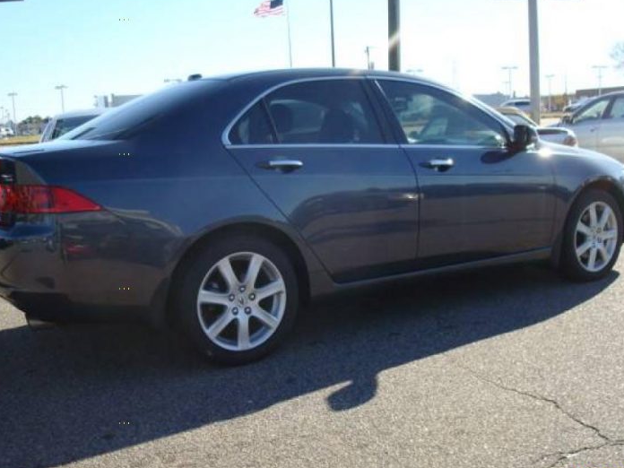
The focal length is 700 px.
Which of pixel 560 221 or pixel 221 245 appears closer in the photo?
pixel 221 245

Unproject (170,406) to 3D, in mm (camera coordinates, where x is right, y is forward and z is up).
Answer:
(-688, 3407, -841)

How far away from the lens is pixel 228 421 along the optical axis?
127 inches

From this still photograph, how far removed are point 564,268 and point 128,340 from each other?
3271 mm

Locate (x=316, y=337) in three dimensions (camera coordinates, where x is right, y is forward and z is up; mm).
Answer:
(25, 4427, -653)

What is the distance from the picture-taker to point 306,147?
416 centimetres

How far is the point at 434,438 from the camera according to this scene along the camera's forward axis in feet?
9.94

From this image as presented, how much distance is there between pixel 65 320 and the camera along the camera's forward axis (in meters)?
3.60

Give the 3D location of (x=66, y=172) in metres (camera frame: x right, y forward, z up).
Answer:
(-1.23, 3.50, 0.31)

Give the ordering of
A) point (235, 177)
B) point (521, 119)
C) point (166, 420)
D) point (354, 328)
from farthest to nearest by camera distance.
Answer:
1. point (521, 119)
2. point (354, 328)
3. point (235, 177)
4. point (166, 420)

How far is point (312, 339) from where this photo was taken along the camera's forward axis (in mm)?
4395

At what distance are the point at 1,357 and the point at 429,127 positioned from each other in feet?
10.1

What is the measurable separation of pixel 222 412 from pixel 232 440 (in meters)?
0.30

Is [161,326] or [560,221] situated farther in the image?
[560,221]

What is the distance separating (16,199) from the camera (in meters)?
3.54

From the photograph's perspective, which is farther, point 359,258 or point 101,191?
point 359,258

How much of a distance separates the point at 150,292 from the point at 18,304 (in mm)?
679

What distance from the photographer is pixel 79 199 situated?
11.4 ft

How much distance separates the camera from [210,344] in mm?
3809

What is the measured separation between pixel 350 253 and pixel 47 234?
1.73m

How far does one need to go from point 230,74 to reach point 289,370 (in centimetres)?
186

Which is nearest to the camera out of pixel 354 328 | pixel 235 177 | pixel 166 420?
pixel 166 420

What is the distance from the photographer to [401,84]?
4697 mm
